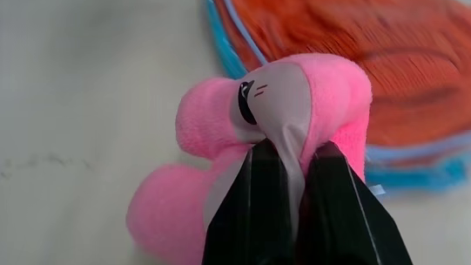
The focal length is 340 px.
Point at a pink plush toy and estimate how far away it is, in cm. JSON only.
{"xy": [302, 102], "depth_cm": 7.9}
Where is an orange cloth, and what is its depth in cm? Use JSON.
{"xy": [428, 50], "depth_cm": 20.4}
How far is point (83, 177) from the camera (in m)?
0.183
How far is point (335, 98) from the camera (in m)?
0.084
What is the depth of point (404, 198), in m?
0.169
